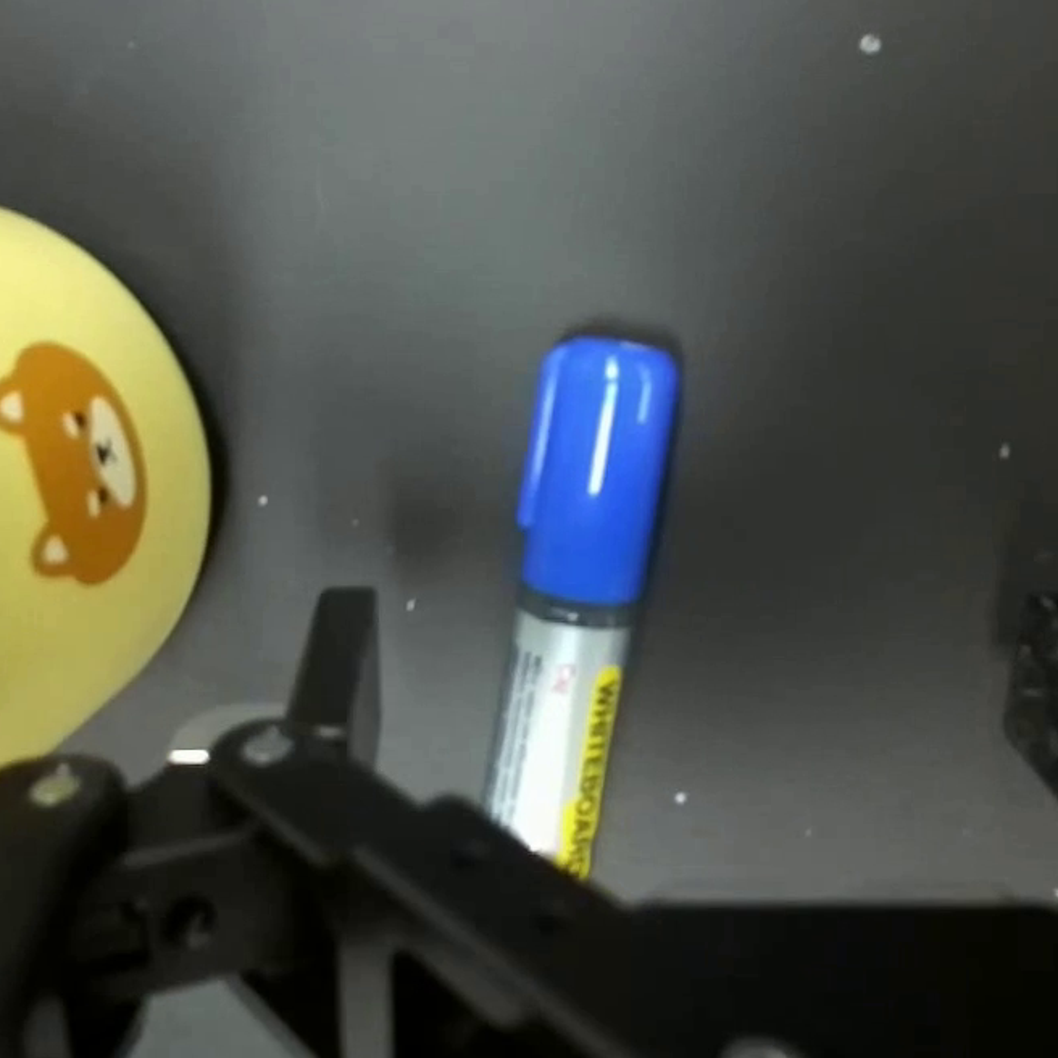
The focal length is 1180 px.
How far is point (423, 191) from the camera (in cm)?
17.8
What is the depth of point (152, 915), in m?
0.112
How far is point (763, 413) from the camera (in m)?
0.176
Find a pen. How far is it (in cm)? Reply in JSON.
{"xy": [608, 379], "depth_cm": 16.8}
